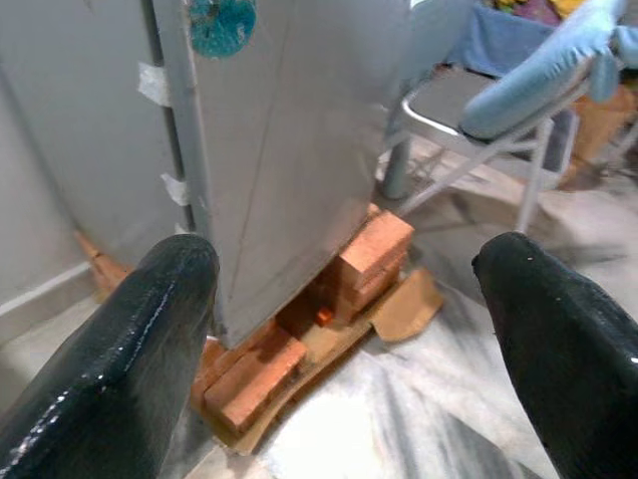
**Could you tell me how far apart the bricks seen at x=369, y=251 and the spot at pixel x=64, y=249 really are? (in mm) Just the number.**
674

**Camera distance of the bricks seen at x=369, y=251? (in mm) Just the number.**
893

**In this picture, how far from the camera is the round teal sticker seen at x=221, y=20? (in mm) Just the number.**
353

**quick check: the spot at pixel x=237, y=43 or the spot at pixel x=43, y=164 closer to cam?**
spot at pixel x=237, y=43

**So which is further, the spot at pixel x=162, y=342 or the spot at pixel x=271, y=281?**
spot at pixel x=271, y=281

**How distant is the spot at pixel x=280, y=346 from the round teal sticker seen at x=221, y=20? (in mm) Just the number.**
653

**Work out how far the spot at pixel x=485, y=367 is from the camera's viewpoint. (in mm) Just the number.**
934

